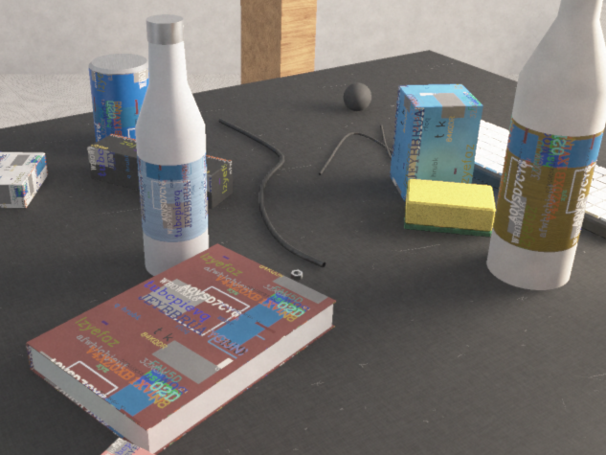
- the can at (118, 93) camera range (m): 0.906
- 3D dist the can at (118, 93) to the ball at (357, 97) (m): 0.345
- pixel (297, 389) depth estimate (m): 0.584
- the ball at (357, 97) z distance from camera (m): 1.087
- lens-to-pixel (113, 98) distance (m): 0.909
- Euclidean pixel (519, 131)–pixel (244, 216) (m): 0.299
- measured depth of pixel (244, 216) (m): 0.824
